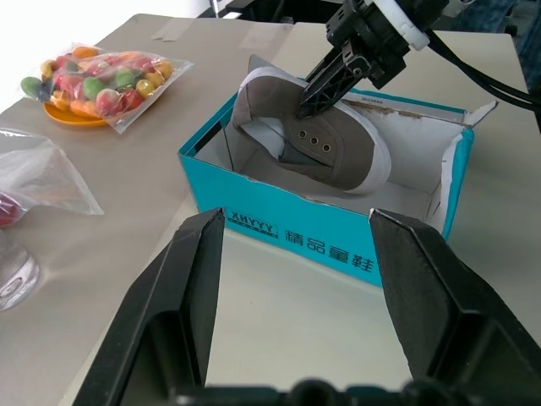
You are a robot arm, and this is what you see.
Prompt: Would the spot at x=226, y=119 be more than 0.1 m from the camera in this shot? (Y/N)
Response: Y

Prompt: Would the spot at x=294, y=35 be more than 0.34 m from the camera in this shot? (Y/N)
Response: Y

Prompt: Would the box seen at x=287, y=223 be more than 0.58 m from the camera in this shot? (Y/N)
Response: N

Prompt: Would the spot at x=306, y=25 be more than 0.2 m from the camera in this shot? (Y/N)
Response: Y

